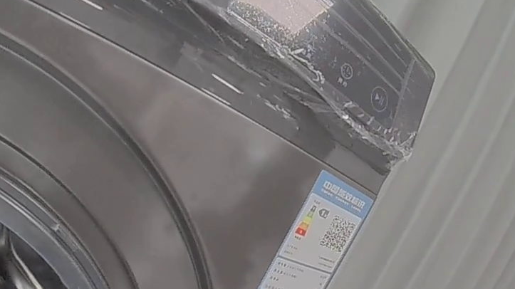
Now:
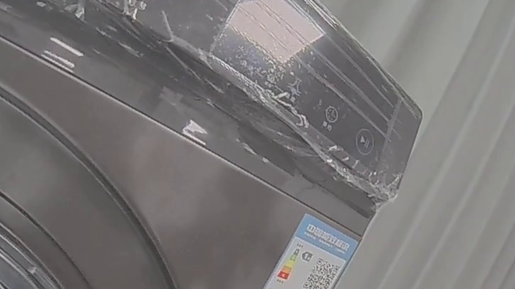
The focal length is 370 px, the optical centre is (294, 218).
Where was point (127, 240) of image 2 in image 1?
[148, 196]
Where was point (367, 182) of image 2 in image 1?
[382, 139]
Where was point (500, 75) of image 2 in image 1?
[510, 45]
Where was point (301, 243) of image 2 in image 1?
[318, 200]
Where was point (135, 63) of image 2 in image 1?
[155, 20]
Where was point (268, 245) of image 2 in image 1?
[285, 202]
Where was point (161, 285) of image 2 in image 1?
[181, 241]
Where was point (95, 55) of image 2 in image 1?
[116, 11]
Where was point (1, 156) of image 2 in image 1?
[23, 115]
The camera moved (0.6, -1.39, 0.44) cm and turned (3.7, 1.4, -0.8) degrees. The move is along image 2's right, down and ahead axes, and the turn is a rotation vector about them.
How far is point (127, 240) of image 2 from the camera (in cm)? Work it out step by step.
In image 1: (148, 196)
Lens distortion: too large to triangulate
Estimated depth: about 20.9 cm
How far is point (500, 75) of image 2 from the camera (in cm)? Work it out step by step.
In image 1: (510, 45)
Lens distortion: too large to triangulate
Estimated depth: about 103.4 cm
